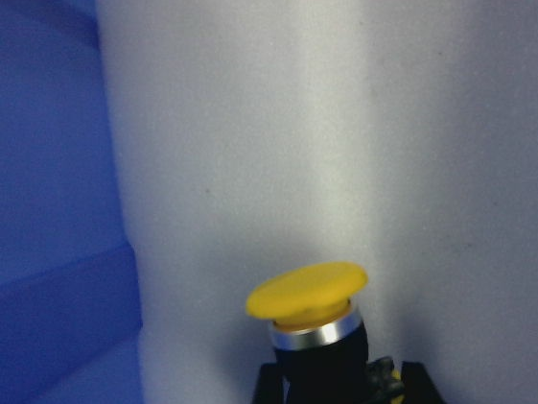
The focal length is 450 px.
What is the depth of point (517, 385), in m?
0.163
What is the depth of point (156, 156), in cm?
16.5
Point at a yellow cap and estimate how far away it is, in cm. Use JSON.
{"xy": [308, 297], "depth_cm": 13.0}
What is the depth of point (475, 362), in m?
0.164
